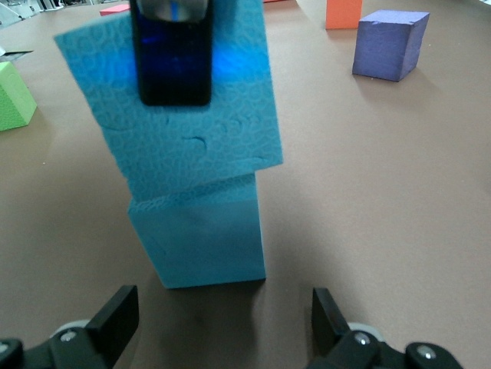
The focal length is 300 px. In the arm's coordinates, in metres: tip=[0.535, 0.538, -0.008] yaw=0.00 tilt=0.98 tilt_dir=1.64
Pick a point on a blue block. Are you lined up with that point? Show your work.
Blue block: at (389, 38)
Spot straight below the gripper: (227, 294)
Offset right in the picture: about 0.180 m
Offset up in the picture: about 0.272 m
Picture right, in the arm's axes = (cos(yaw), sin(yaw)) = (cos(0.00), sin(0.00)) = (1.000, 0.000)
Picture up, in the arm's axes = (-sin(yaw), cos(yaw)) = (0.000, 1.000)
Move = offset right * picture right + offset up * picture up = 0.180 * (1.000, 0.000) + 0.272 * (0.000, 1.000) = (0.180, 0.272) m
New position = tip + move = (0.535, 0.538) + (0.180, 0.272) = (0.715, 0.810) m
Distance to move = sqrt(0.180^2 + 0.272^2) = 0.326 m
Lined up (within 0.02 m)? 0.326 >= 0.02, so no
